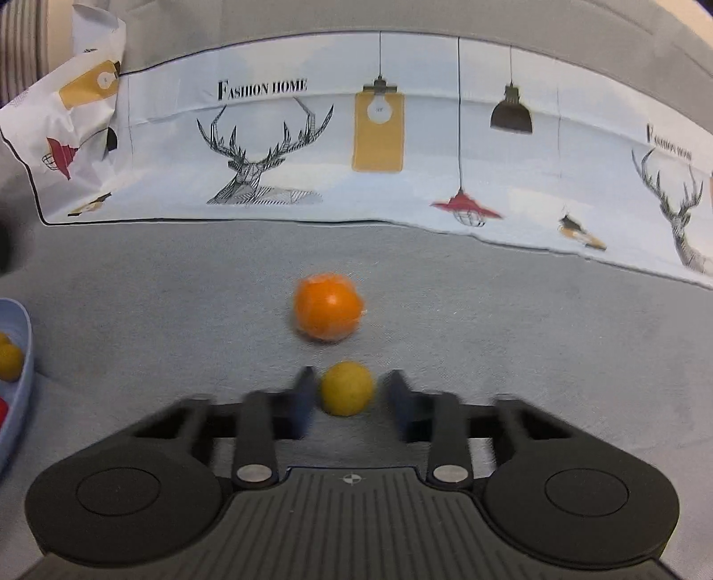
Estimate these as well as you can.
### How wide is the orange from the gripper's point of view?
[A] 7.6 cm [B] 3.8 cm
B

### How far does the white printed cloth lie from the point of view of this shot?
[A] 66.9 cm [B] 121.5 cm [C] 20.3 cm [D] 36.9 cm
D

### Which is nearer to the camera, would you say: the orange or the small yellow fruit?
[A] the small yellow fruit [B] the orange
A

